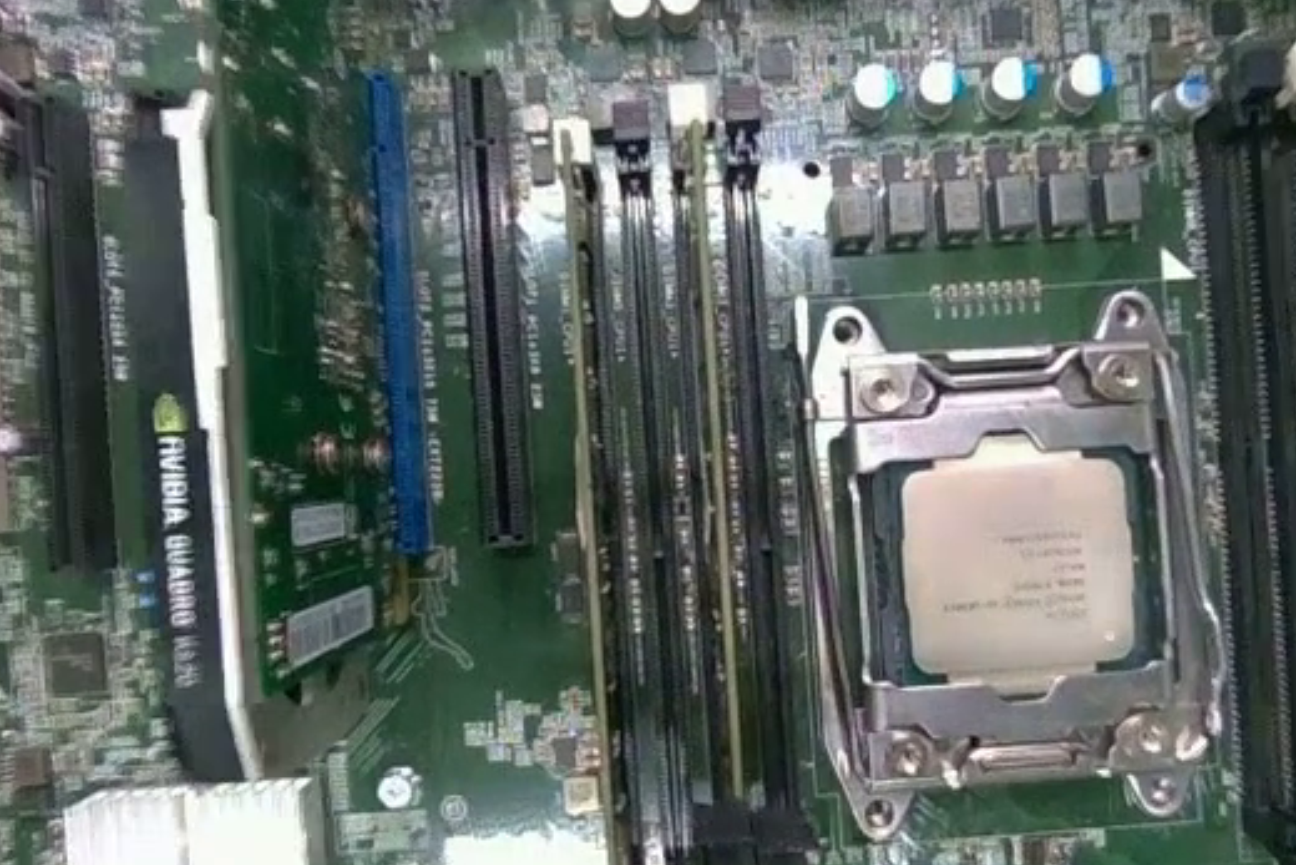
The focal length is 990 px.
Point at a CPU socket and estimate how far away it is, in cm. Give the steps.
Location: (1018, 621)
Endpoints: (993, 350), (1026, 777)
Size in pixels = sqrt((1026 - 993)**2 + (777 - 350)**2) = 428 px
Actual size ~ 8.3 cm
Distance from the camera = focal length * actual size / size in pixels = 990 * 8.3 / 428 = 19.2 cm
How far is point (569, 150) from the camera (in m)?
0.172
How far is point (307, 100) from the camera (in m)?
0.149
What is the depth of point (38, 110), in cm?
18.6
